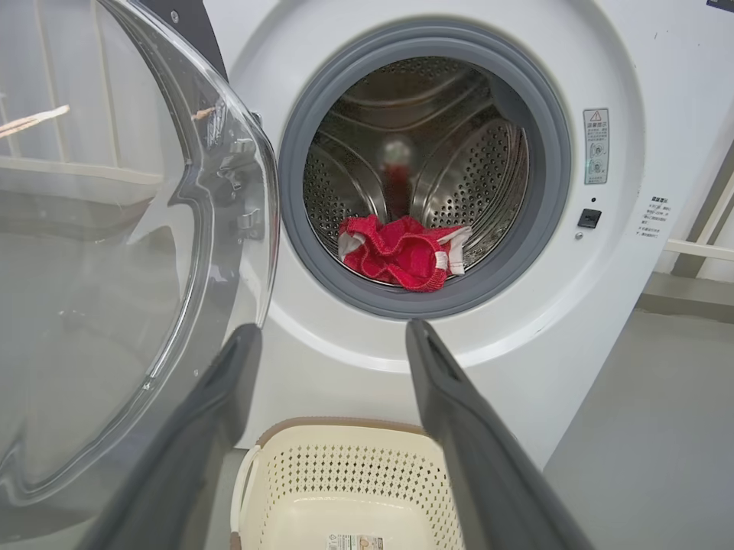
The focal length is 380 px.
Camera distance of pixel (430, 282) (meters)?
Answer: About 0.499m from the camera.
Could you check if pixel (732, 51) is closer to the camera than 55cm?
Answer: Yes.
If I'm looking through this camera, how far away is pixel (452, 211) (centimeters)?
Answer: I'd say 74.0cm.
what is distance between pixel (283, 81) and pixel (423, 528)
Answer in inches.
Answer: I get 22.8in.
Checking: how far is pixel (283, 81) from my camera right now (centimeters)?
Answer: Roughly 35.5cm from the viewpoint.
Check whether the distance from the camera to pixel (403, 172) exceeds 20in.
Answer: Yes.
